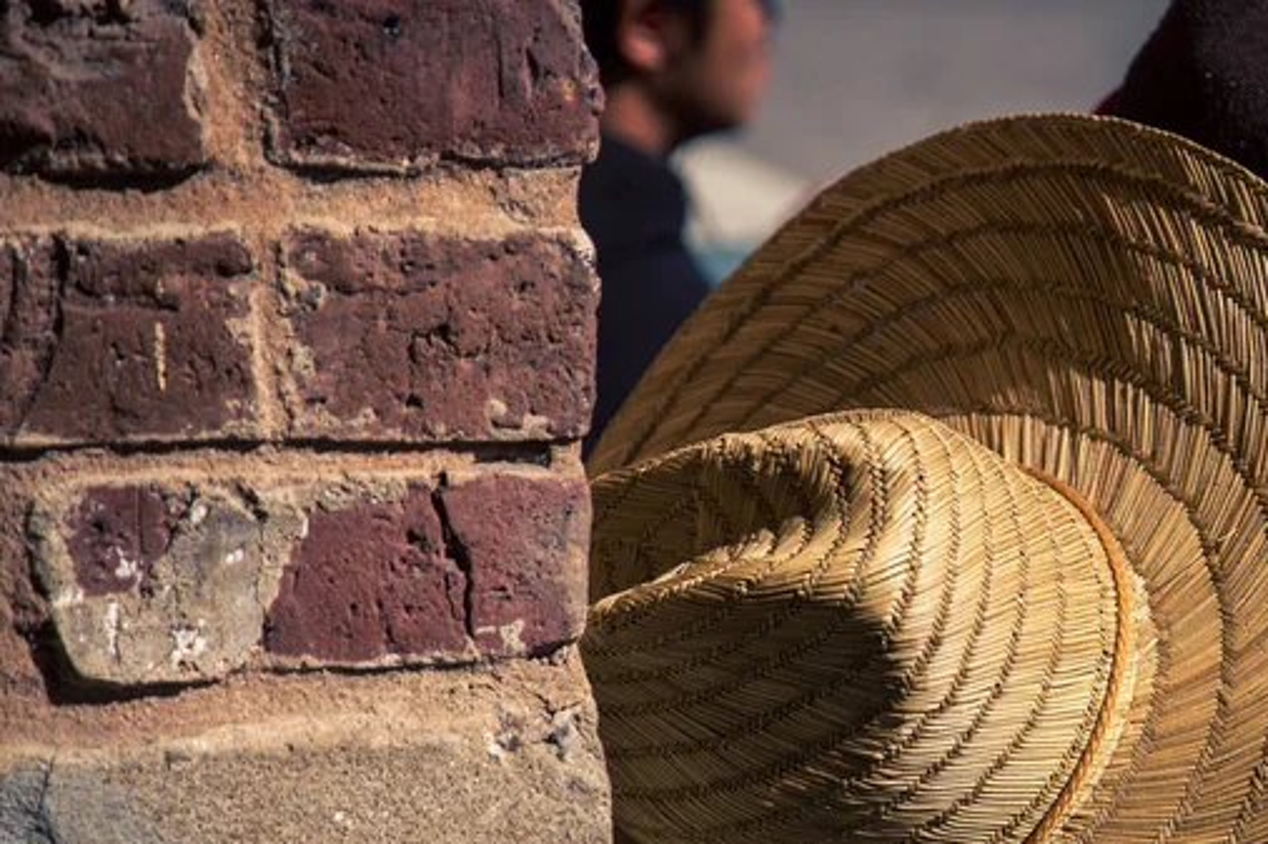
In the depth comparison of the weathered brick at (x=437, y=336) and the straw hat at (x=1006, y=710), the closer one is the weathered brick.
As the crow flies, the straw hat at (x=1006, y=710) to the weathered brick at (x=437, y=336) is 0.266 m.
